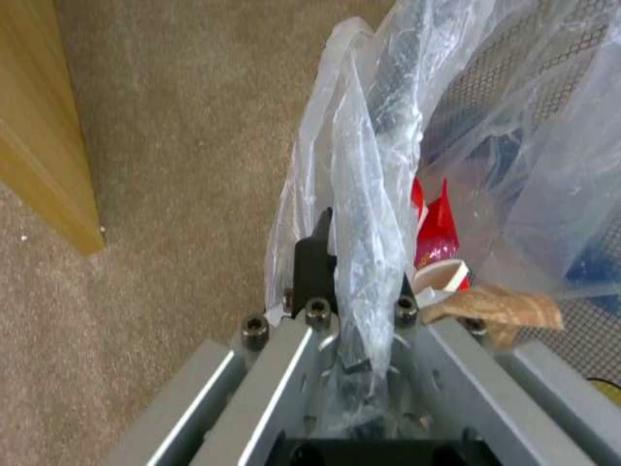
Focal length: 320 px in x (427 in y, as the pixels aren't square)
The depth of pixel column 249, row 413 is 6.9 centimetres.
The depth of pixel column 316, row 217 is 15.0 centimetres.
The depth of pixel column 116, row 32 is 47.6 centimetres.
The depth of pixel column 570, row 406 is 6.9 centimetres.
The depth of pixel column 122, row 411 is 32.9 centimetres.
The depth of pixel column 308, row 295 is 11.2 centimetres.
